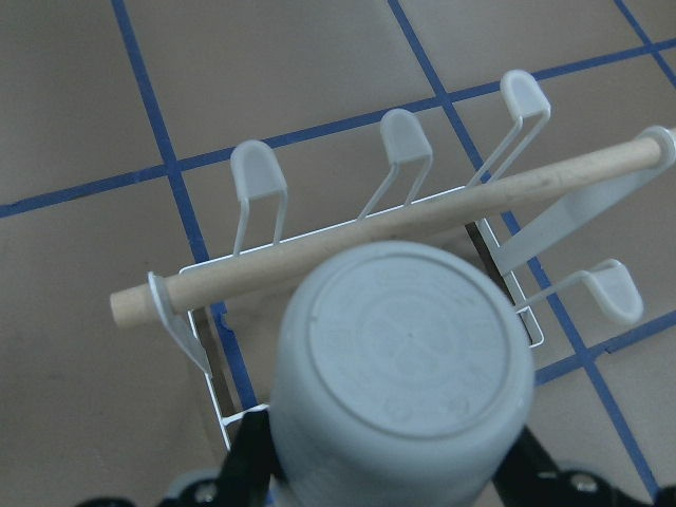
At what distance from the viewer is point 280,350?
112 millimetres

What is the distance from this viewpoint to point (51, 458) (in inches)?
11.49

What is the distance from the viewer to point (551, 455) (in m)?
0.331

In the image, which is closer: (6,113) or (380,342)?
(380,342)

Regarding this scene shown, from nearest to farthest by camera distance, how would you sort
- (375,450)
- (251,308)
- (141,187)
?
(375,450) < (251,308) < (141,187)

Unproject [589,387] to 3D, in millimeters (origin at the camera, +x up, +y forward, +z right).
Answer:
(-96, 351, 179)

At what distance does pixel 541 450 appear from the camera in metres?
0.123

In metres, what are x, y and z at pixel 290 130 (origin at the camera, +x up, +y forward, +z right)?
(0.098, 0.392, -0.039)

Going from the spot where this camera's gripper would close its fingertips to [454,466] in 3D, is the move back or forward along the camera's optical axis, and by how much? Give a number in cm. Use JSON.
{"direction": "back", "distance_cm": 6.3}

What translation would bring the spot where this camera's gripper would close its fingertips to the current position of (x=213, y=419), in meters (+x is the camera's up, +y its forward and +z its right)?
(-0.047, 0.150, -0.091)

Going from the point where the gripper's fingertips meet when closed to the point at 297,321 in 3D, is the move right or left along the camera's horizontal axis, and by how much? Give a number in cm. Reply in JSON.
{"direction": "left", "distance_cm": 2.1}

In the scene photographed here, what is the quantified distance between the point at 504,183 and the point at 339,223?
7.29 inches

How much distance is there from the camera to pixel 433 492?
102 millimetres

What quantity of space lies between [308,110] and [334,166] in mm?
55

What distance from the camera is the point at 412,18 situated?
1.479 ft

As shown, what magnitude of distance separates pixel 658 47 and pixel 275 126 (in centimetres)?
39.0

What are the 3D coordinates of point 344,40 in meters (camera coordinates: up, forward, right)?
(0.187, 0.431, 0.004)

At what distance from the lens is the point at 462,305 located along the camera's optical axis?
0.370 ft

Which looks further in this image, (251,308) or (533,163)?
(533,163)

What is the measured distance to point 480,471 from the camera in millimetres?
104

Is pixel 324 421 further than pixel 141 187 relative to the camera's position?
No

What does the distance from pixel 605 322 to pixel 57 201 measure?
1.348 feet

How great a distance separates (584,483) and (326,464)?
0.055 m

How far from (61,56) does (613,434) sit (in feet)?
1.644

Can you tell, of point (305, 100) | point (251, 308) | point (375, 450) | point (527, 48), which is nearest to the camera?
point (375, 450)

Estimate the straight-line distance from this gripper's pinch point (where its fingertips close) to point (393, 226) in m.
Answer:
0.072

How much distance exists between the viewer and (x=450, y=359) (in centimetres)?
10.6
